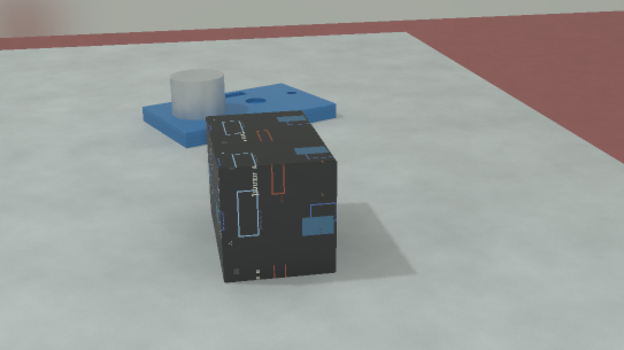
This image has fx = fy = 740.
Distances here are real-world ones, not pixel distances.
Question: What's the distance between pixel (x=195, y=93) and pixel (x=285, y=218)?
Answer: about 248 mm

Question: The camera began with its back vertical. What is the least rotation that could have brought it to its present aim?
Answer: about 21°

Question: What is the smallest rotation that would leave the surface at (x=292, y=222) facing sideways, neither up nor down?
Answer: about 0°

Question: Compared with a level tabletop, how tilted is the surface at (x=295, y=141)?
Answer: about 0°

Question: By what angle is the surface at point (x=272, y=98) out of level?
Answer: about 0°

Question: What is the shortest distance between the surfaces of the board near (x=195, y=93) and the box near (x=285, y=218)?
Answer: about 125 mm

